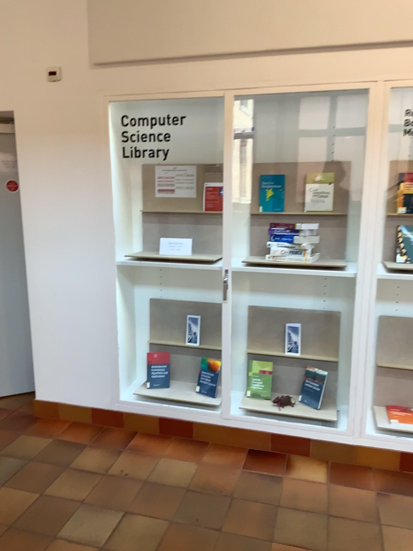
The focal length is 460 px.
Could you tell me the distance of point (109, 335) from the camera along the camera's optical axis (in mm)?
3035

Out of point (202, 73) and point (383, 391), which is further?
point (383, 391)

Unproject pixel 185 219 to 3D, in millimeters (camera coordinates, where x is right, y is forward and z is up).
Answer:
(-141, 3131, 341)

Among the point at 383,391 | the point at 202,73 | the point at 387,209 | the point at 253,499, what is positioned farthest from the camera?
the point at 383,391

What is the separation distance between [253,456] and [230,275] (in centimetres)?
115

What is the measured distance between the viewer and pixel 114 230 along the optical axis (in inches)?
116

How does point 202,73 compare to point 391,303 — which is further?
point 391,303

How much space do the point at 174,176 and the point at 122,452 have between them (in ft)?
5.91

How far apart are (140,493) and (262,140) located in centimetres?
220

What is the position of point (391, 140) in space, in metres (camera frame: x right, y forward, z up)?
(1.09, 2.70, 0.76)

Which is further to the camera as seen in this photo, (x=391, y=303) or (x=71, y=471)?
(x=391, y=303)

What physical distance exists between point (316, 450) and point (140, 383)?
1.25m

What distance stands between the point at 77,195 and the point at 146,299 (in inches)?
34.5

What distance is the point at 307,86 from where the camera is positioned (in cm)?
242

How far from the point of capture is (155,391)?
124 inches

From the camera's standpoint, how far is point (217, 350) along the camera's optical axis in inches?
127

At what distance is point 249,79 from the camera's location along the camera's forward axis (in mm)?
2502

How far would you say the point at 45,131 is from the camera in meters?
2.91

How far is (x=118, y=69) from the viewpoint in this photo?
269cm

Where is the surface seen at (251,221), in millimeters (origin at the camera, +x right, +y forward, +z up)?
(303, 3020, 314)

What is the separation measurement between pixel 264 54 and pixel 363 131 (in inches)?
30.0

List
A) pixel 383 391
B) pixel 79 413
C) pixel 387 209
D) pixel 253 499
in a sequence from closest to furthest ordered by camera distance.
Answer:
pixel 253 499 → pixel 387 209 → pixel 383 391 → pixel 79 413

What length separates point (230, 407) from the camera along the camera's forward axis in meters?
3.05
